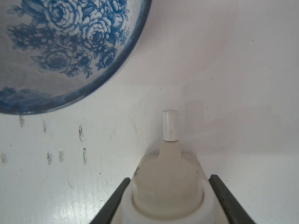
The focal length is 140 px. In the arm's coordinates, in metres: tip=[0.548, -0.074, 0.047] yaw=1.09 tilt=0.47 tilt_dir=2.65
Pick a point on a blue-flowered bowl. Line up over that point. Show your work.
Blue-flowered bowl: at (46, 38)
Spot straight below the gripper: (160, 165)
Offset right in the picture ≈ -0.082 m
Offset up in the picture ≈ 0.092 m
Picture right, in the arm's axes = (cos(yaw), sin(yaw)) = (cos(1.09), sin(1.09)) = (0.462, 0.887)
Picture up, in the arm's axes = (-sin(yaw), cos(yaw)) = (-0.887, 0.462)
Move = offset right × picture right + offset up × picture up = -0.082 × (0.462, 0.887) + 0.092 × (-0.887, 0.462) = (-0.119, -0.030) m
New position = tip + move = (0.548, -0.074) + (-0.119, -0.030) = (0.429, -0.104) m
Distance to move = √((-0.119)² + (-0.030)²) = 0.123 m
Lined up to begin with (within 0.02 m)? 0.123 ≥ 0.02, so no
